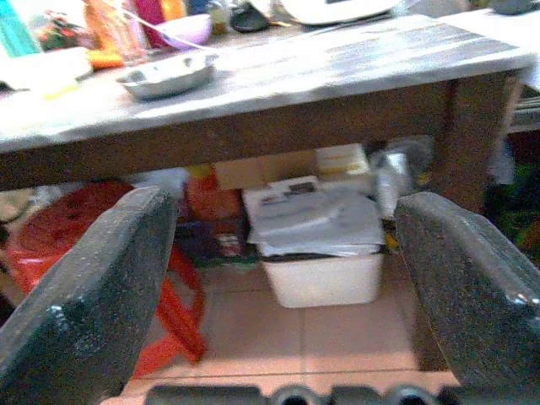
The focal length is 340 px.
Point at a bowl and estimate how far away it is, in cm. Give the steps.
Location: (194, 29)
Opposite edges: (163, 39), (211, 27)
Span in the image = √((211 - 163)² + (39 - 27)²) = 49 px
Physical span ≈ 12.8 cm
Distance = focal length · physical span / span in the image = 340 · 12.8 / 49 = 88.8 cm
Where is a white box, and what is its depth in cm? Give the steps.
Location: (332, 280)
Opposite edges: (271, 285), (379, 278)
Span in the image = √((379 - 271)² + (285 - 278)²) = 108 px
Physical span ≈ 30.0 cm
Distance = focal length · physical span / span in the image = 340 · 30.0 / 108 = 94.4 cm
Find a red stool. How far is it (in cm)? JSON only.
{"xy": [55, 228], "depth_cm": 81.2}
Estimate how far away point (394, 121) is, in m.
0.448
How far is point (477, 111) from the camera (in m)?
0.434
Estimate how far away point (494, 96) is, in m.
0.420
